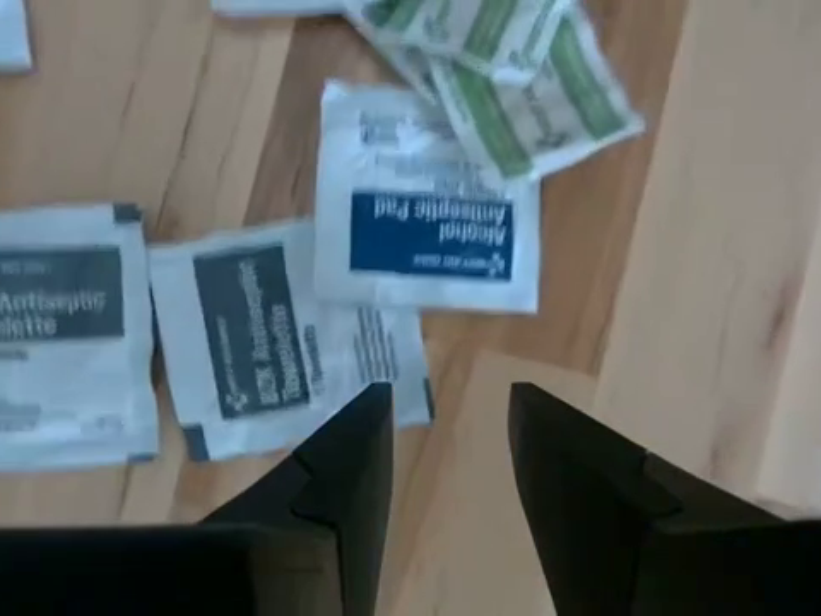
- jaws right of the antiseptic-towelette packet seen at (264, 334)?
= yes
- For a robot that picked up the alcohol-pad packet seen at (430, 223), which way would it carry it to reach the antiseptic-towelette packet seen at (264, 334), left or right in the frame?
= left
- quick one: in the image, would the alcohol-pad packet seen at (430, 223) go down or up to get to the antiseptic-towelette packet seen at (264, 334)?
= down
